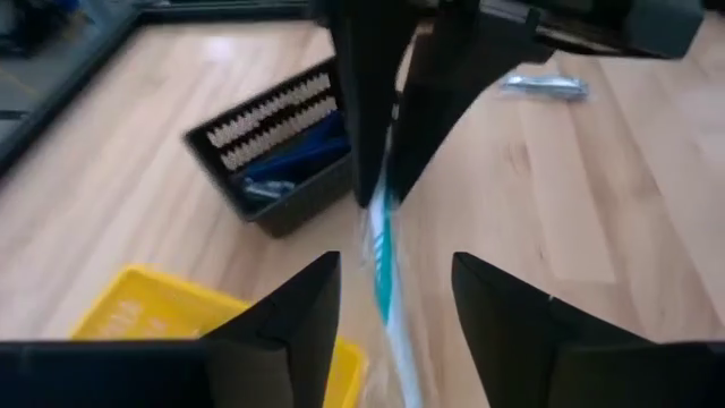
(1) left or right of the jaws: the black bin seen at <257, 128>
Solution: The answer is left.
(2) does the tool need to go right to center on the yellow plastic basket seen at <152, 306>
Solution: no
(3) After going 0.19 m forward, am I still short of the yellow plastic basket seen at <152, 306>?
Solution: no
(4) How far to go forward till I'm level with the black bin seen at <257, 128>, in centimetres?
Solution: 22.1 cm.
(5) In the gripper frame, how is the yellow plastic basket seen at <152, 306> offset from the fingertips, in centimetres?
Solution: The gripper should go 14.0 cm left, 7.7 cm down and 9.1 cm forward.
